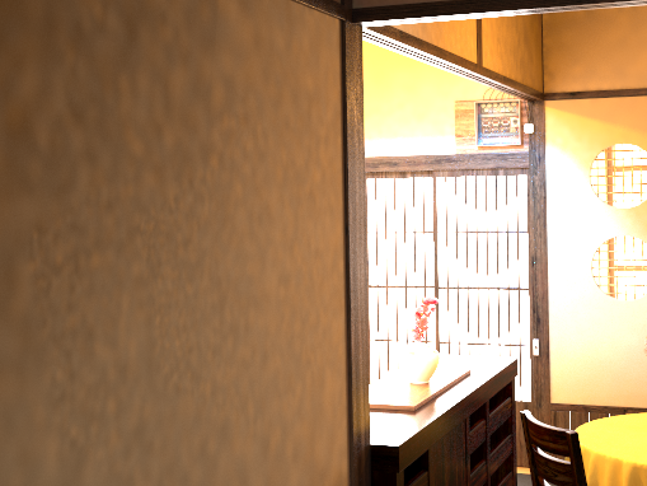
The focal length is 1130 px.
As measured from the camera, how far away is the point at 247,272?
307cm

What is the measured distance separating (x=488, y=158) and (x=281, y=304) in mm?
4573

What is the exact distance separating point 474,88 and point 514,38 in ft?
3.55

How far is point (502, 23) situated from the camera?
6.28 metres

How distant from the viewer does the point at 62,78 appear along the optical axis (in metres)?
2.23

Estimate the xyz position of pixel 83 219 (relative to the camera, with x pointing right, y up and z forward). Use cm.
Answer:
(-49, 5, 230)

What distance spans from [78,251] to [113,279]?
0.50 feet

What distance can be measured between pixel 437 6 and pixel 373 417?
1658 mm

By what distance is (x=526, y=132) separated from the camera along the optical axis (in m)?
7.50

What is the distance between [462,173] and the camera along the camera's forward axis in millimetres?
7725

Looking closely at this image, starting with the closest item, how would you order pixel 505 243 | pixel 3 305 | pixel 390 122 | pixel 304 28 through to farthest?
pixel 3 305 → pixel 304 28 → pixel 390 122 → pixel 505 243

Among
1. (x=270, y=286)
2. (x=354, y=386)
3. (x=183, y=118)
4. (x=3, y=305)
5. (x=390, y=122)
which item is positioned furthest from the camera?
(x=390, y=122)

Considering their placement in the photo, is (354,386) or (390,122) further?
(390,122)

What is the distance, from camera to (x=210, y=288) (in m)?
2.86

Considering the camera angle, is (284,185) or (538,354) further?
(538,354)

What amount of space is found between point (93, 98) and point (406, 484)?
7.70 ft

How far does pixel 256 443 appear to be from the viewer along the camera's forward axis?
3125mm

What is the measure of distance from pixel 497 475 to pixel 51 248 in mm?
4228

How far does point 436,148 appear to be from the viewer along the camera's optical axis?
25.5 ft

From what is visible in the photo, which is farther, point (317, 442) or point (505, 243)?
point (505, 243)

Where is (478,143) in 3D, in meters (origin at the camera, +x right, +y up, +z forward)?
(1.05, 0.68, 7.64)

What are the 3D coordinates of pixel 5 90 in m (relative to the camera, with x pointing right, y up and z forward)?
(-0.59, 0.28, 2.06)

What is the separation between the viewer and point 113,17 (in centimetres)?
241
